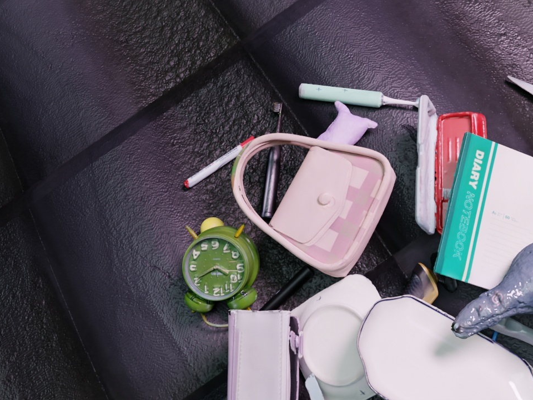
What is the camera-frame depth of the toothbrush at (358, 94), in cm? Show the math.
Edge pixels: (298, 90), (418, 104)
Physical size parallel to the image plane ≈ 20.3 cm
Size in pixels = √((418 − 298)² + (104 − 90)²) = 121 px
Focal length ≈ 510 px
Depth = focal length × physical size / size in pixels = 510 × 20.3 / 121 = 85.6 cm
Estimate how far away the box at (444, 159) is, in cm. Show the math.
Edge pixels: (429, 99), (428, 233)
Physical size parallel to the image plane ≈ 19.8 cm
Size in pixels = √((429 − 428)² + (233 − 99)²) = 134 px
Depth = focal length × physical size / size in pixels = 510 × 19.8 / 134 = 75.4 cm
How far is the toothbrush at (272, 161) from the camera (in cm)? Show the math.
Edge pixels: (279, 102), (267, 220)
Physical size parallel to the image plane ≈ 20.0 cm
Size in pixels = √((279 − 267)² + (220 − 102)²) = 119 px
Depth = focal length × physical size / size in pixels = 510 × 20.0 / 119 = 85.7 cm
